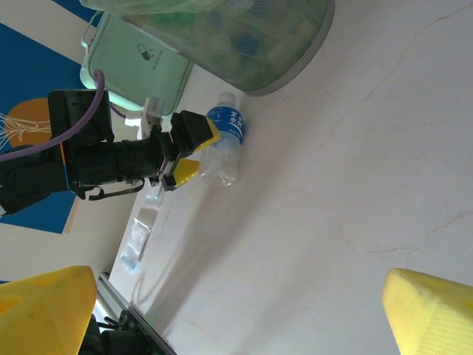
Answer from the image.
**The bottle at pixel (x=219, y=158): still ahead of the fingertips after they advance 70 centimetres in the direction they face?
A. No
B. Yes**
A

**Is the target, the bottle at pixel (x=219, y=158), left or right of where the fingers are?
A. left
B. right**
A

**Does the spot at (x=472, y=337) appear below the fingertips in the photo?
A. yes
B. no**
A

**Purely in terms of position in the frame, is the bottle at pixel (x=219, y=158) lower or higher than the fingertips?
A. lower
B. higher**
B

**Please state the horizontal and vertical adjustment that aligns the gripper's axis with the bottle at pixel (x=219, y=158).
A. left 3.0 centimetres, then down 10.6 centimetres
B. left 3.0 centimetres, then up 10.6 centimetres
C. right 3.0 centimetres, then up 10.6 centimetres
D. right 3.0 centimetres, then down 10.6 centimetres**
A

